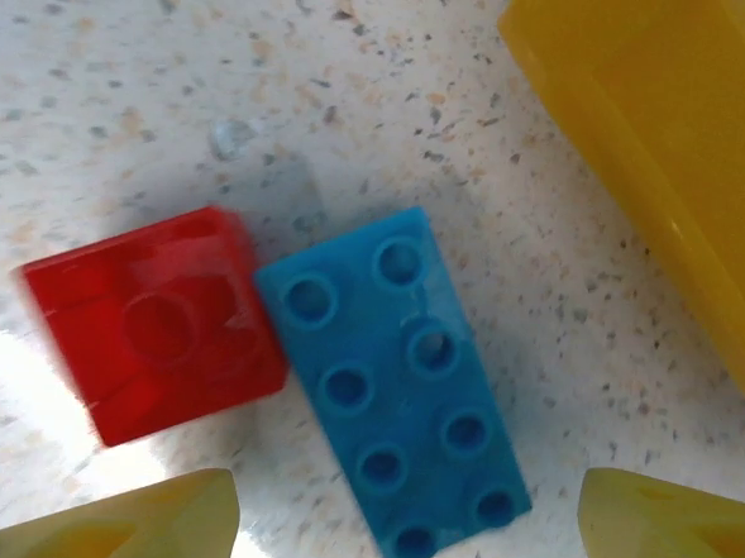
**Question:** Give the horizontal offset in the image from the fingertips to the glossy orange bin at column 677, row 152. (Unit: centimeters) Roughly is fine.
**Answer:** right 4

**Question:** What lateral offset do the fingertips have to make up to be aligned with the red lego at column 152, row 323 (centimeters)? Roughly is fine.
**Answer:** left 4

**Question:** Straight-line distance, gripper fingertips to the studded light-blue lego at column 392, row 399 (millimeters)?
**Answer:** 19

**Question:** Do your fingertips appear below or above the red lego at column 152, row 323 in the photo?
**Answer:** below

